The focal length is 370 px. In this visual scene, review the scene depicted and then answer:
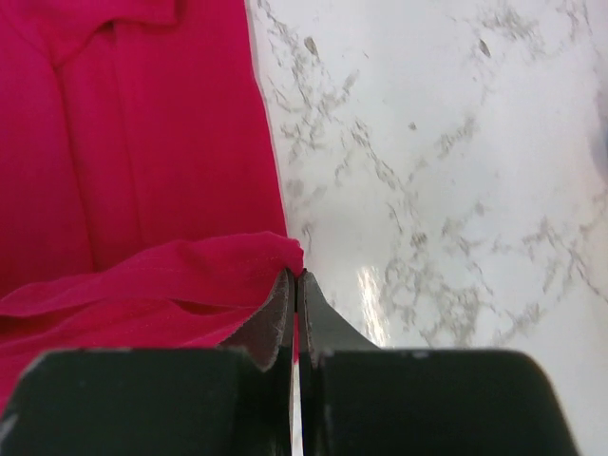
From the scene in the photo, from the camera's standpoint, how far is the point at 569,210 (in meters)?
0.267

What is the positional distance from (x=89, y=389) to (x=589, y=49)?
1.198 feet

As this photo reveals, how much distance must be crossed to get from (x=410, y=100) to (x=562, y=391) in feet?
0.773

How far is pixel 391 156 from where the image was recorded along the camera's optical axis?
0.269 metres

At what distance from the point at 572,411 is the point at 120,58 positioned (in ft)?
1.341

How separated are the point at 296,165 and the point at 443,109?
0.377 feet

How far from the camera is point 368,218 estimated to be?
0.876 feet

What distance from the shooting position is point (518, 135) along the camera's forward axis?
0.886ft

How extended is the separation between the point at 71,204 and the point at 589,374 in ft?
1.266

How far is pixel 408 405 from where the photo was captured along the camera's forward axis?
0.031 m

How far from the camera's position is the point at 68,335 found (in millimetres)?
215

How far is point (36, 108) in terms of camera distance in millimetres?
258

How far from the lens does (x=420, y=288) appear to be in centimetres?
26.5

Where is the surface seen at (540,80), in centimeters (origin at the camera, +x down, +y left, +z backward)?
(-11.0, -17.6, -27.2)

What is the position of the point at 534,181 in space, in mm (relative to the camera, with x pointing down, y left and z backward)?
(-34, -169, -268)

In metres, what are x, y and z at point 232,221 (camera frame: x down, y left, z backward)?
(-0.005, 0.048, -0.258)

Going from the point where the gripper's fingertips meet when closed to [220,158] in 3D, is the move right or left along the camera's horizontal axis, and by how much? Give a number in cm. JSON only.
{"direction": "left", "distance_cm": 5.5}

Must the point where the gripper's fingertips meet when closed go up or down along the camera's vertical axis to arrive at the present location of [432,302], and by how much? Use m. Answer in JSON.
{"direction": "down", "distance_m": 0.032}

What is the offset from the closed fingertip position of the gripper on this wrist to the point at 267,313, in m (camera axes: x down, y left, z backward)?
(0.002, 0.007, 0.049)

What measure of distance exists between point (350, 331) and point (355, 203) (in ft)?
0.611

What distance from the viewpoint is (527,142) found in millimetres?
270

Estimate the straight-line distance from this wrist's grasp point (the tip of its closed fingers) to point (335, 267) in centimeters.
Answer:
11.9
